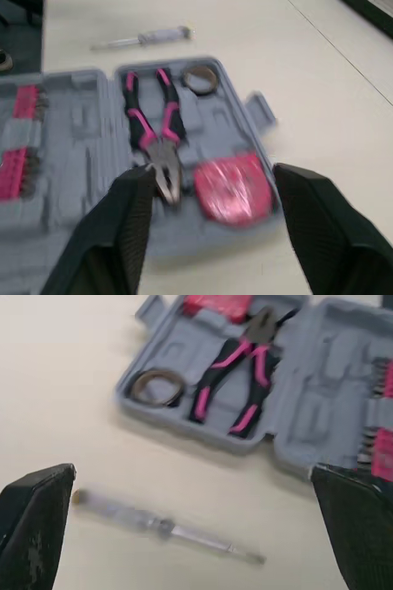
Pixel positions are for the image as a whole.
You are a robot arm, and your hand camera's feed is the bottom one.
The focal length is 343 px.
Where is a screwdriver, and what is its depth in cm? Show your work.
Pixel: (168, 528)
Edge pixels: (165, 539), (172, 519)
Size in the image = sqrt((172 - 165)**2 + (539 - 519)**2) = 21 px
Physical size ~ 1.4 cm
Depth = focal length * physical size / size in the image = 343 * 1.4 / 21 = 22.9 cm
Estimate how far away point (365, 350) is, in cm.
30.0
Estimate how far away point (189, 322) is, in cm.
33.0
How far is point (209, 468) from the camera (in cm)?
25.4
